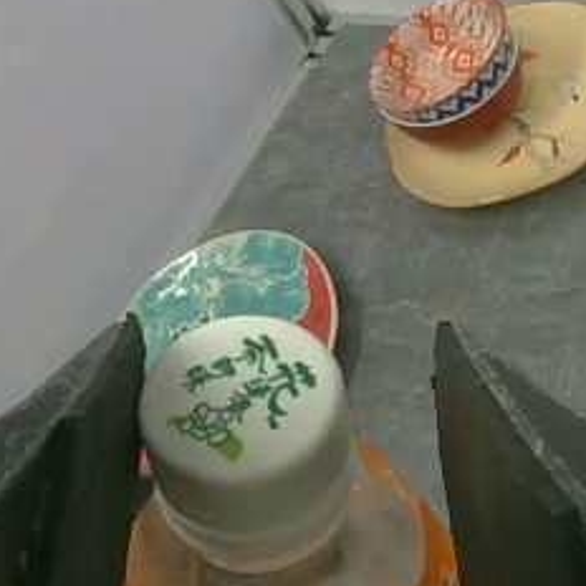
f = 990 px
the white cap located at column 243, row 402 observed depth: 5.3 in.
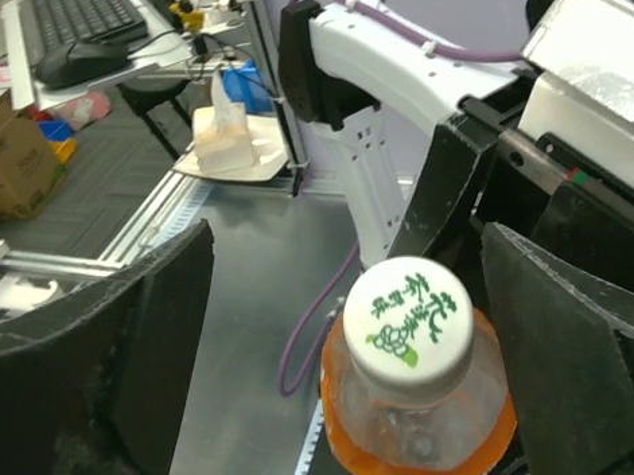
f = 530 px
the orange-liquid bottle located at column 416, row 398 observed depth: 4.7 in.
